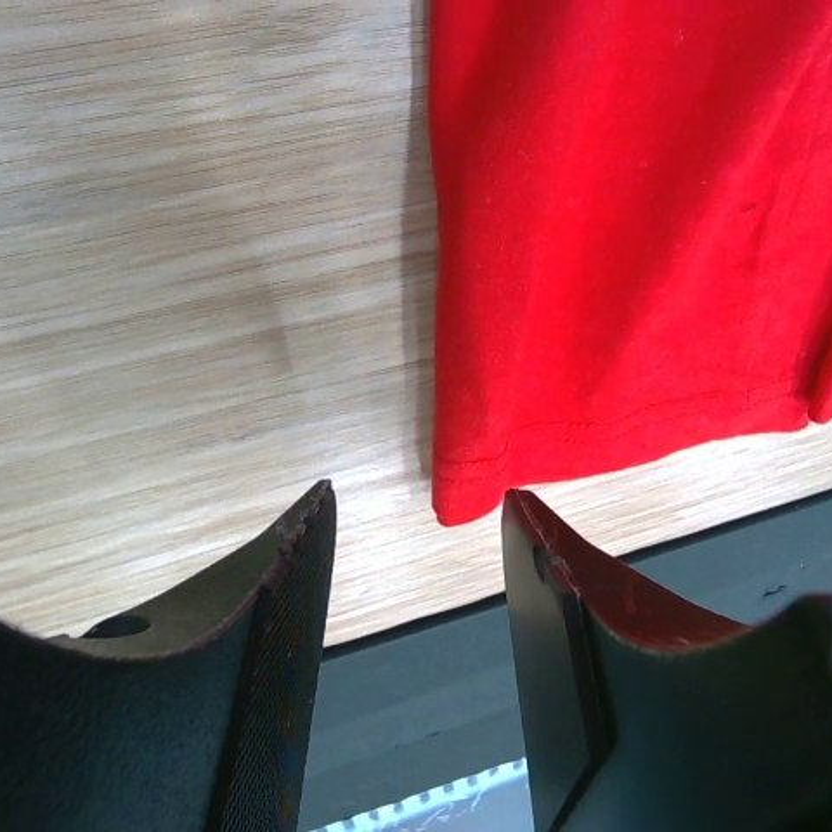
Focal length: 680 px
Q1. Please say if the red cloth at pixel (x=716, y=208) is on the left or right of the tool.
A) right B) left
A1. A

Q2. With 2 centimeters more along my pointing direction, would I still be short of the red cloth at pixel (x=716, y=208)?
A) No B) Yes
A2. B

